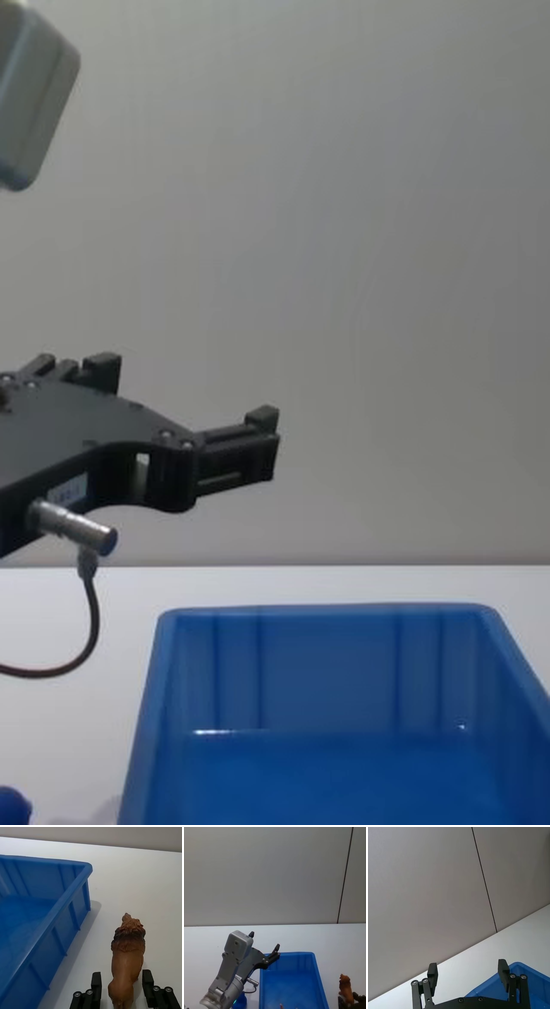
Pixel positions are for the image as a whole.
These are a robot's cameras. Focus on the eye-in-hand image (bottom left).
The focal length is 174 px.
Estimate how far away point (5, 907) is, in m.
0.291
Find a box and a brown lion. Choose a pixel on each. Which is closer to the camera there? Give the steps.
Box: at (42, 865), depth ≈ 26.0 cm
Brown lion: at (126, 952), depth ≈ 16.1 cm
Compare the depths: 16.1 < 26.0
Closer: brown lion
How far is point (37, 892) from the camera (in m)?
0.299
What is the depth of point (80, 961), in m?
0.221
